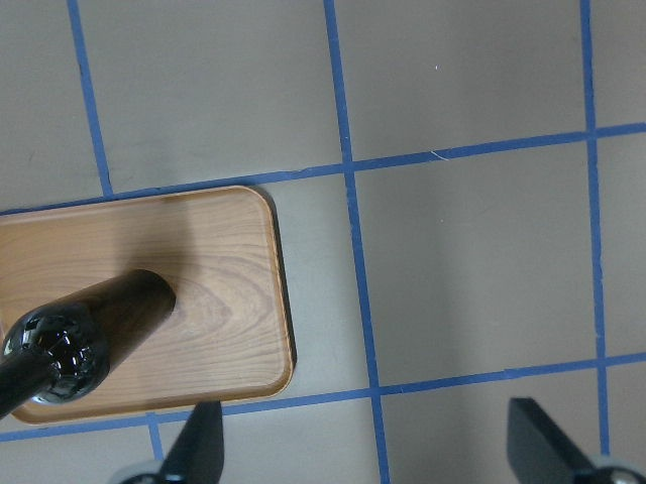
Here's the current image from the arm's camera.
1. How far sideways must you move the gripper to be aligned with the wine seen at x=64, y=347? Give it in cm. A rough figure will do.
Estimate: 18 cm to the left.
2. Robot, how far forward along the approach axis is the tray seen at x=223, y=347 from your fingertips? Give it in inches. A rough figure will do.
13 in.
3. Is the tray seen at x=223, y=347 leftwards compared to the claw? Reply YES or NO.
YES
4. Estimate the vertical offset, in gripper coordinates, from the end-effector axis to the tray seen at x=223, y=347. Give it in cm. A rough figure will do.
It's 9 cm down in the gripper's frame.
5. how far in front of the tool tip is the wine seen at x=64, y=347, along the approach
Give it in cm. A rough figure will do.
Around 14 cm to go.
